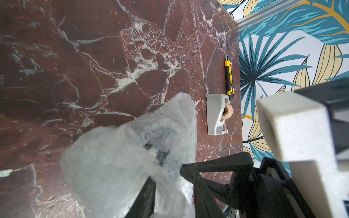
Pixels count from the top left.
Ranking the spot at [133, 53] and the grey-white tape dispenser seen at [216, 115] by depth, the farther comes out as the grey-white tape dispenser seen at [216, 115].
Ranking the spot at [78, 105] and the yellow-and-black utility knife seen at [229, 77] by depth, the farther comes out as the yellow-and-black utility knife seen at [229, 77].
